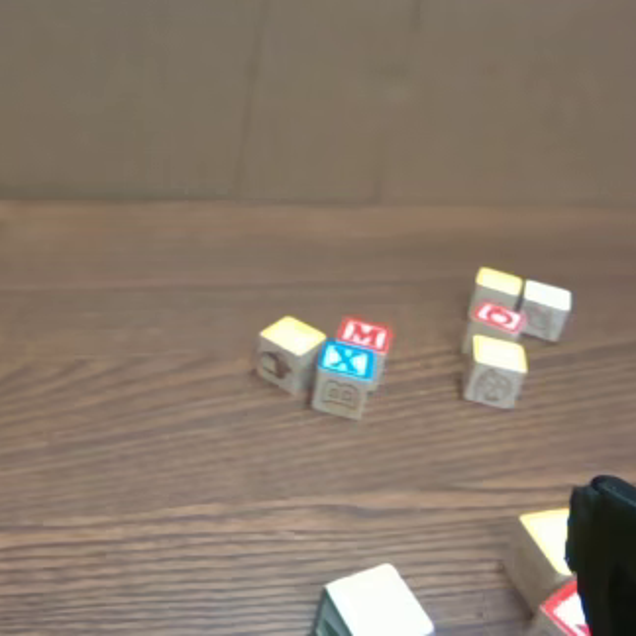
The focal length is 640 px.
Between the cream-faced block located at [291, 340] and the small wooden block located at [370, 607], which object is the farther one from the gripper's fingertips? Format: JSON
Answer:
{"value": "cream-faced block"}
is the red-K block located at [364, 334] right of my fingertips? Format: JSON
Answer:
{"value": true}
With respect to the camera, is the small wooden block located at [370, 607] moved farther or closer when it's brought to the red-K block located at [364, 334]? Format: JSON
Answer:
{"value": "farther"}
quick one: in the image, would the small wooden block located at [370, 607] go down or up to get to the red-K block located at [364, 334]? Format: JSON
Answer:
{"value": "up"}
